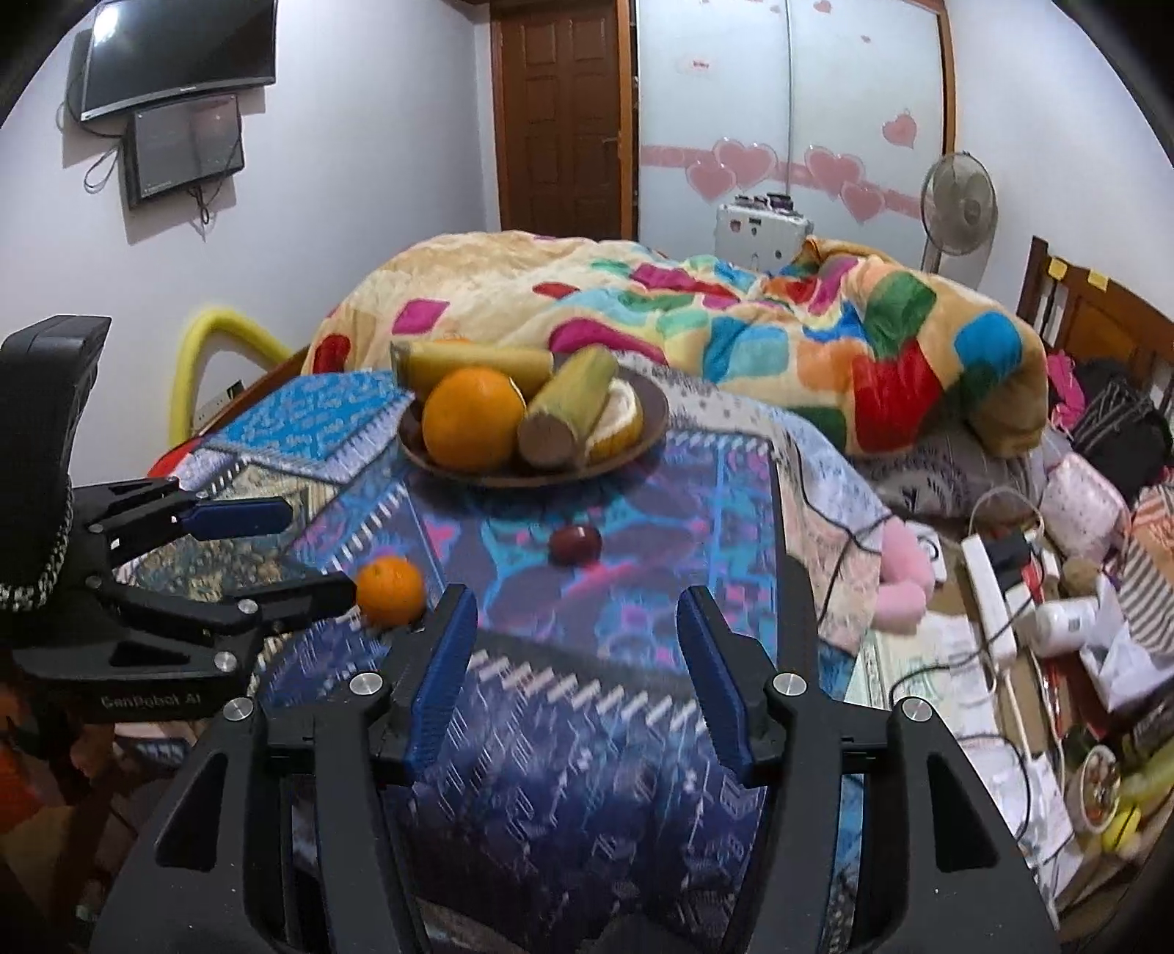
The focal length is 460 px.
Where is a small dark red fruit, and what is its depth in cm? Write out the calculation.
Location: (577, 544)
Edge pixels: (547, 545), (602, 545)
Span in the image = 602 - 547 = 55 px
Physical span ~ 2.7 cm
Depth = focal length * physical span / span in the image = 460 * 2.7 / 55 = 22.6 cm
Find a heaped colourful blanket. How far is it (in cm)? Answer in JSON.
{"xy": [734, 316], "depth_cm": 60.2}
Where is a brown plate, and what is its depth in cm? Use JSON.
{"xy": [646, 434], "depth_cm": 28.3}
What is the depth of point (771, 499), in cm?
25.9
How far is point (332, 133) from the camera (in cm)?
117.4
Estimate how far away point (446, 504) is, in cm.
26.7
